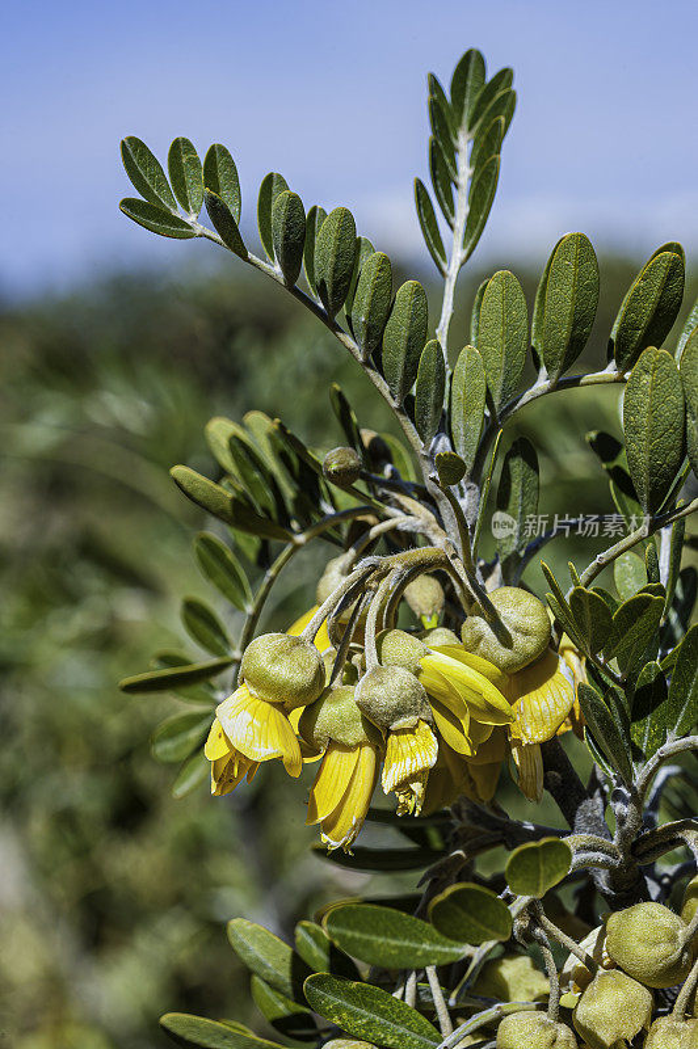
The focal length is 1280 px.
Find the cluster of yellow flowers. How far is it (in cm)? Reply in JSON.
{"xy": [399, 713], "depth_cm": 18.7}
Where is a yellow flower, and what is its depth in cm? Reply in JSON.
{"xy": [537, 716], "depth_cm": 19.7}
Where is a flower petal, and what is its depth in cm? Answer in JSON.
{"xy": [260, 729], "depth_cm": 19.3}
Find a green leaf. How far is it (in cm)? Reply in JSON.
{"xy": [654, 426], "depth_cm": 19.7}
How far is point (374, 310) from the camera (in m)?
0.22
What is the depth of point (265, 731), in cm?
19.3
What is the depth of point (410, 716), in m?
0.19
